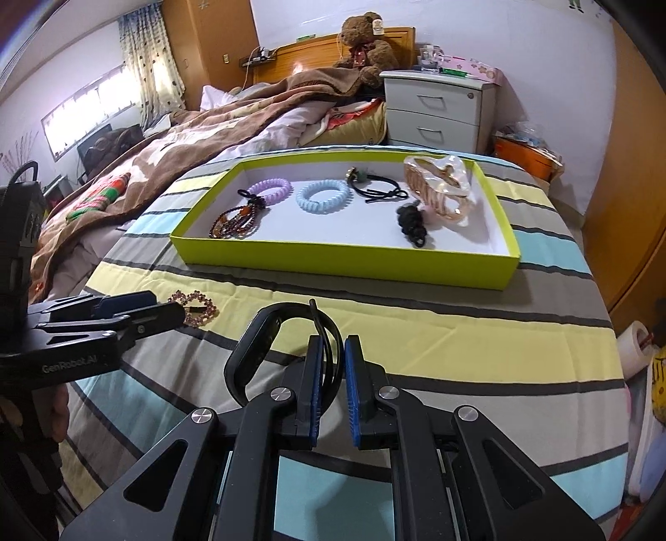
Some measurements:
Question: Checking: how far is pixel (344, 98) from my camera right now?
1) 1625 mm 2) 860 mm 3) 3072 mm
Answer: 2

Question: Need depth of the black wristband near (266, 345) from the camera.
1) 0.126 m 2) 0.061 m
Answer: 1

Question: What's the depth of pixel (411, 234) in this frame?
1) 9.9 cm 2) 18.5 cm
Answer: 2

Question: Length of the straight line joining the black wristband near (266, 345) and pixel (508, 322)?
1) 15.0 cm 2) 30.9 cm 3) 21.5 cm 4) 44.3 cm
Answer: 1

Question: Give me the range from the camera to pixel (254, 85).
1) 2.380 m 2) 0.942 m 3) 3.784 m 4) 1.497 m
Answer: 4

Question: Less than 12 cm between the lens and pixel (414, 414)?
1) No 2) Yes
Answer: 2

